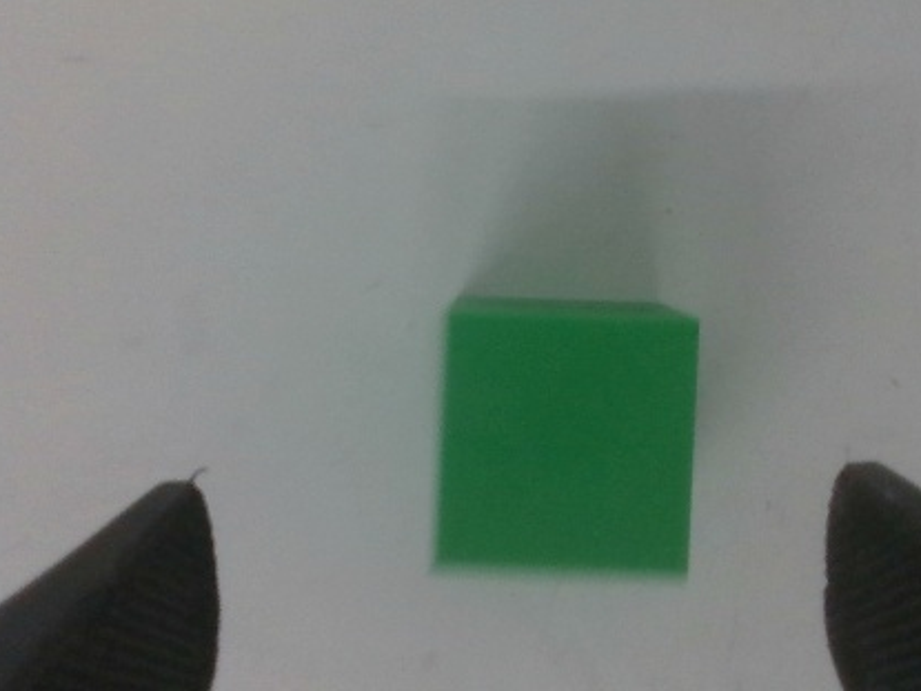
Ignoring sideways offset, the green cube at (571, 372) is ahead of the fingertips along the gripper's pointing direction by 7.6 cm.
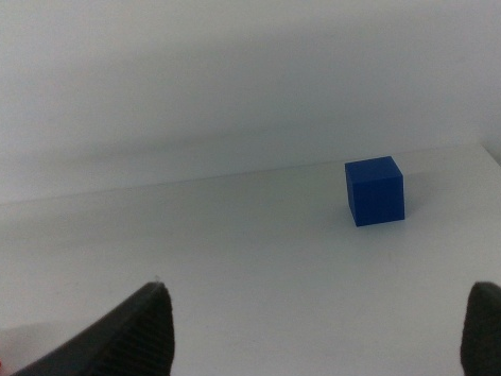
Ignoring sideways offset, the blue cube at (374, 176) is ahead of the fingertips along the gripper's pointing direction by 34.6 cm.
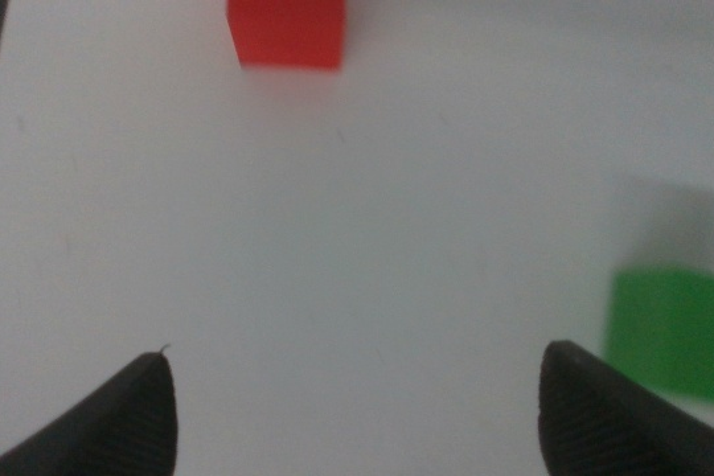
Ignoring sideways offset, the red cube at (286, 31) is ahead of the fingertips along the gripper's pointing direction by 18.7 cm.
